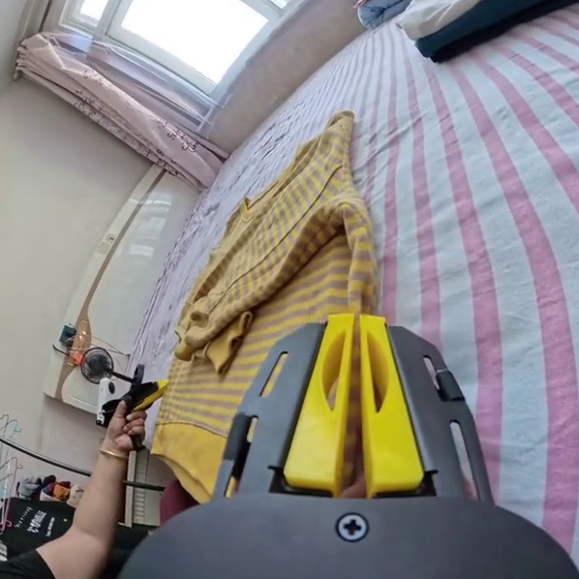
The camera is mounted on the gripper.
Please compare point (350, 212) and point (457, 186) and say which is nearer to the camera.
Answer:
point (457, 186)
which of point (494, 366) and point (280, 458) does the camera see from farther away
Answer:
point (494, 366)
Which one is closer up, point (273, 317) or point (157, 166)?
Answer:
point (273, 317)
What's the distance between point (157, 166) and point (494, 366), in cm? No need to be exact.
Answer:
299 centimetres
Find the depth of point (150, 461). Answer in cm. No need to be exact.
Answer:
133 centimetres
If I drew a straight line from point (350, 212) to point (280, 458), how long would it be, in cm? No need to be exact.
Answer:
23 centimetres
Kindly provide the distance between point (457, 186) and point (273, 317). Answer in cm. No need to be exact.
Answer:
27 centimetres
